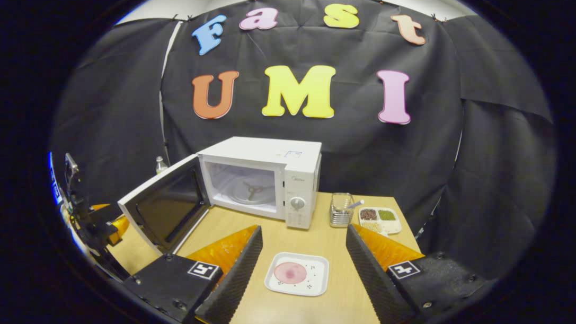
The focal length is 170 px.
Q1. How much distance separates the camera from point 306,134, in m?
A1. About 0.840 meters from the camera.

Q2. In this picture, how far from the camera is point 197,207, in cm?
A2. Around 54.5 centimeters.

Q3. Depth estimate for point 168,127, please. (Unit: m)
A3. I'd estimate 0.966 meters.

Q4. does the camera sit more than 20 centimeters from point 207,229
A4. yes

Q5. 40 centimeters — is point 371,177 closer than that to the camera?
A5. no

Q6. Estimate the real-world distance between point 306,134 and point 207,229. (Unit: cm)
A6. ~65.5 centimeters

